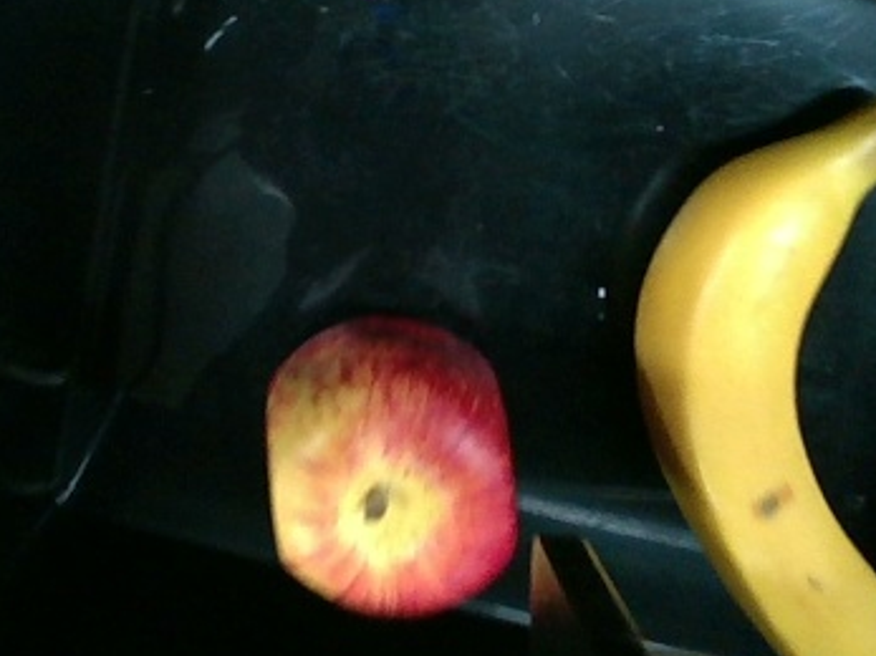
- I need to know whether the apple is less than 0.11 meters from the hand's fingertips.
- Yes
